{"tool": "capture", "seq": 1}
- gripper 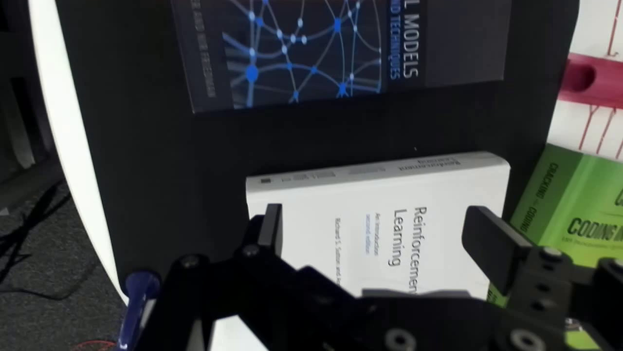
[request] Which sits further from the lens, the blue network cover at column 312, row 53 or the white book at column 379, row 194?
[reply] The white book
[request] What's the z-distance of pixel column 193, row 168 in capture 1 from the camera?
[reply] 295mm
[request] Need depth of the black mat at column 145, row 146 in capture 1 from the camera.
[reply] 282mm
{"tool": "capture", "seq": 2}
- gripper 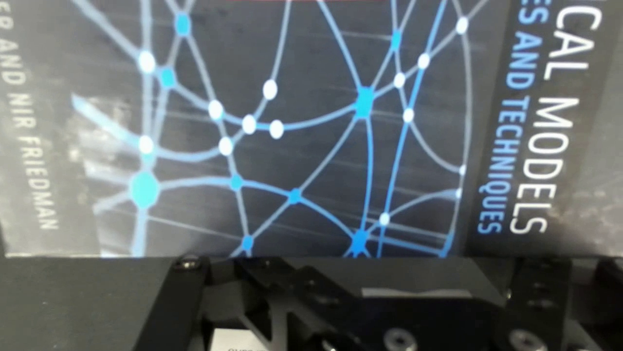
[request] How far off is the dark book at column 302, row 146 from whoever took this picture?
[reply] 97mm
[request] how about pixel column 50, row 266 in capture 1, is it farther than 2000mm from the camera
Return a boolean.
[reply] False
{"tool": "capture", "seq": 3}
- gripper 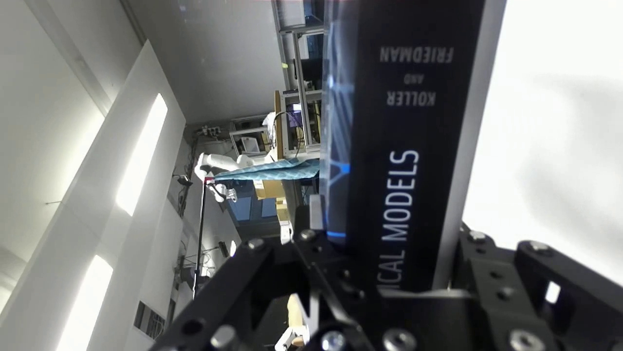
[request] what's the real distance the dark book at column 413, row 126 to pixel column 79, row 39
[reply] 3726mm
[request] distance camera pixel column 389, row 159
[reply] 106mm
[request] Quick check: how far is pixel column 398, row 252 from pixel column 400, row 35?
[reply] 71mm
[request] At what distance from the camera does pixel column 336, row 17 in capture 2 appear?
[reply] 86mm
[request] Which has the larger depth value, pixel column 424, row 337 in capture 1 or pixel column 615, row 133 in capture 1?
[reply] Pixel column 615, row 133 in capture 1
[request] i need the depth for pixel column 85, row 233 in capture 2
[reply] 105mm
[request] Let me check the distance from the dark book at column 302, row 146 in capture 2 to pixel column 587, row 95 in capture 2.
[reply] 80mm
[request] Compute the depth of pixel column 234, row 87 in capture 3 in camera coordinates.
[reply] 4648mm
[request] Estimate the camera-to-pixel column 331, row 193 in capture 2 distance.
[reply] 101mm
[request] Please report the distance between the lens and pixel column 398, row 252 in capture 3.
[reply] 118mm
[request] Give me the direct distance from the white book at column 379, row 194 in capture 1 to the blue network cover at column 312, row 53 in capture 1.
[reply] 130mm
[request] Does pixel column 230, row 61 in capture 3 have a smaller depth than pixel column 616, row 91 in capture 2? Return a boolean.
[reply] False
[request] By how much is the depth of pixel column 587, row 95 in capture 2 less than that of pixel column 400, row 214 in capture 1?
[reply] 206mm
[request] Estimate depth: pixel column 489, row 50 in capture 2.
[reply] 89mm
